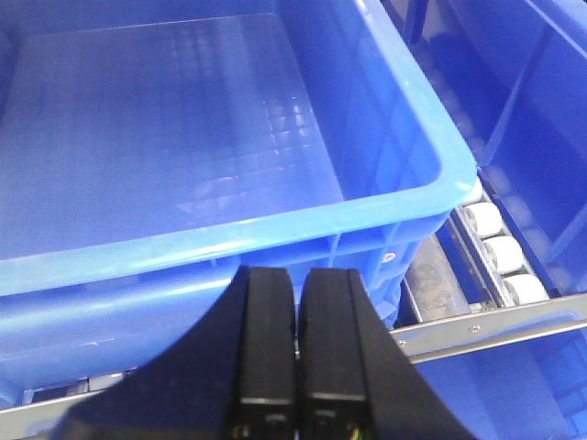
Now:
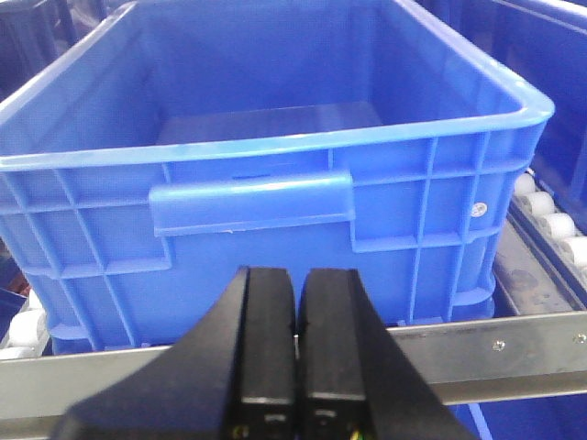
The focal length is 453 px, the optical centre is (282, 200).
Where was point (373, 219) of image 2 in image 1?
hidden
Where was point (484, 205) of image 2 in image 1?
[393, 254]
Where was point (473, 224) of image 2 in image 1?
[382, 267]
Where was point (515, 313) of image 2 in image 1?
[417, 320]
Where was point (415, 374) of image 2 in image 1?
on the gripper
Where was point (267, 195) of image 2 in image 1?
[135, 309]
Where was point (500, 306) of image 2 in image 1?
[404, 309]
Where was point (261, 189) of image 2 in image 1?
[126, 305]
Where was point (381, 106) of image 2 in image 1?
[290, 28]
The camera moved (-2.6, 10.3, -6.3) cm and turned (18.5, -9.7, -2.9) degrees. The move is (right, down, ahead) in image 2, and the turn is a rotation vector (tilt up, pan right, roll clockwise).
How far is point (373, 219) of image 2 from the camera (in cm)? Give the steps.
In image 1: hidden, so can't triangulate
Depth by eye ≈ 26.6 cm
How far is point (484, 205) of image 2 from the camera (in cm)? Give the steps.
In image 1: (393, 254)
Lens distortion: small
Without the rotation = (393, 254) rotated by (-18.5, 9.7, 2.9) degrees = (488, 432)
Shift in y = 432 - 205 = 227 px
Pixels from centre = 432 - 200 = 232 px
Depth = (focal length · move down - pixels from centre · move ahead) / shift = (453 · 10.3 - 232 · (-6.3)) / 227 = (4665.9 - (-1461.6)) / 227 = 6127.5 / 227 = 27.0 cm
